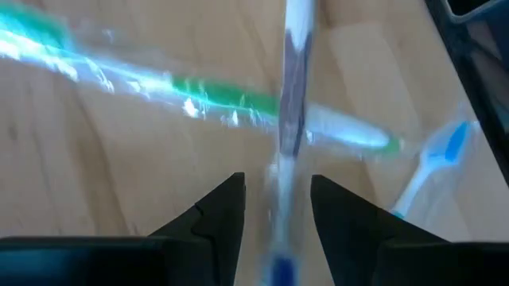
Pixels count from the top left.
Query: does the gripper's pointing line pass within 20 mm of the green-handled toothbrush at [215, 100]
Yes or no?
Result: No.
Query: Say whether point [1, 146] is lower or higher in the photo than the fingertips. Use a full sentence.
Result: In the photo, point [1, 146] appears higher than the fingertips.
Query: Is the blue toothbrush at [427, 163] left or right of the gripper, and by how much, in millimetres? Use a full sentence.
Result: In the left-right direction, the blue toothbrush at [427, 163] is displaced from the claw by 91 mm right.
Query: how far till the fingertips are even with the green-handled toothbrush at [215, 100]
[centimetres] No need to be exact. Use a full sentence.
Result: The along-axis distance from the fingertips to the green-handled toothbrush at [215, 100] works out to 2 cm.
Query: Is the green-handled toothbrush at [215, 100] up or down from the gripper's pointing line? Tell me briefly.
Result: Shift up.
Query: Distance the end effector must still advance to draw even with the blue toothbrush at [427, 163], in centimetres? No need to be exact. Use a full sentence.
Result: In the pointing direction, the distance still to close between the jaws and the blue toothbrush at [427, 163] is 4 cm.
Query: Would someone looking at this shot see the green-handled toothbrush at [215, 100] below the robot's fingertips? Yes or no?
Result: No.
